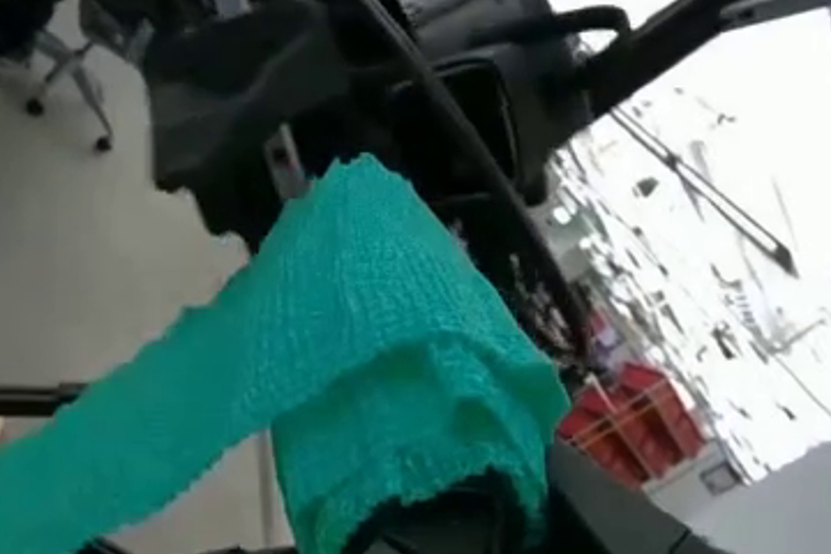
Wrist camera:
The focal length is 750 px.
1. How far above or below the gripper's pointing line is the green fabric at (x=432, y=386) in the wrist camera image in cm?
Up: 1.9 cm.
